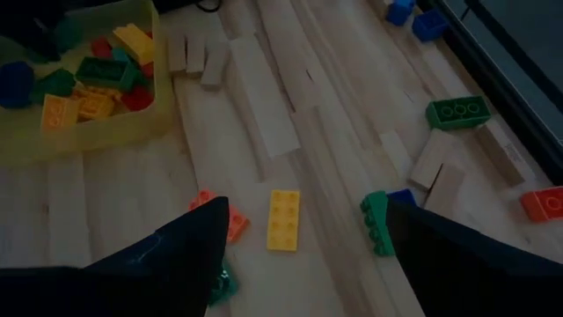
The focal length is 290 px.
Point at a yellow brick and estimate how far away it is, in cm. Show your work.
Location: (284, 201)
Endpoints: (281, 250), (285, 190)
Size in pixels = sqrt((285 - 281)**2 + (250 - 190)**2) = 60 px
Physical size ~ 6.3 cm
Distance from the camera = focal length * physical size / size in pixels = 290 * 6.3 / 60 = 30.4 cm
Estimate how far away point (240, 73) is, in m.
0.408
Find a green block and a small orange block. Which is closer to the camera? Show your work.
Green block: pixel (462, 113), depth ~ 34.1 cm
Small orange block: pixel (542, 202), depth ~ 29.6 cm
Compare the depths: 29.6 < 34.1
Closer: small orange block
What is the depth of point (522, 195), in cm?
31.7
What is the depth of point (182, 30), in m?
0.447
